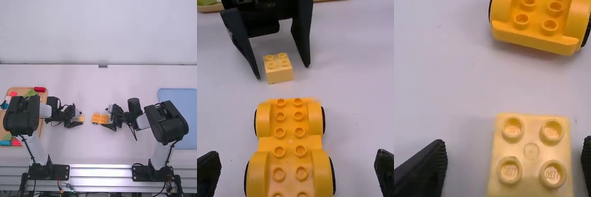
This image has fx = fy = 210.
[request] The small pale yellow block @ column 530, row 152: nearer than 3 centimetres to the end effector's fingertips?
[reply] yes
